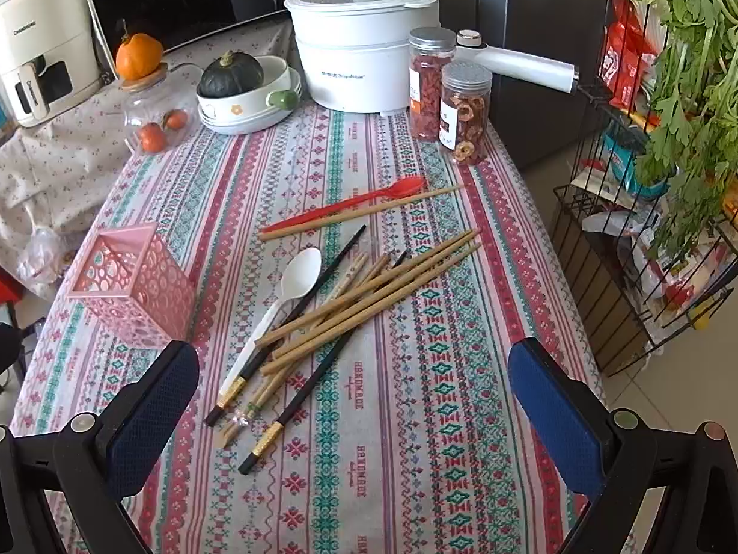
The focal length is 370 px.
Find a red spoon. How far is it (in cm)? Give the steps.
Pixel: (408, 186)
Edges: (285, 227), (425, 180)
Span in pixels = sqrt((425 - 285)^2 + (227 - 180)^2) = 148 px
True span ≈ 16.9 cm
Distance from the camera = focal length * true span / span in pixels = 370 * 16.9 / 148 = 42.2 cm
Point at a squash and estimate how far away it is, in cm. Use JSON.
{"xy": [234, 72], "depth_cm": 49.1}
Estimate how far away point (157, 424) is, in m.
0.076
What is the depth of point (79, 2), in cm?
47.7
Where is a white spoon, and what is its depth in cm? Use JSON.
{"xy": [301, 273], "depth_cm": 34.8}
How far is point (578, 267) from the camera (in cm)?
52.0
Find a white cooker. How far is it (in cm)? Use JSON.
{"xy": [351, 31], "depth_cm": 42.6}
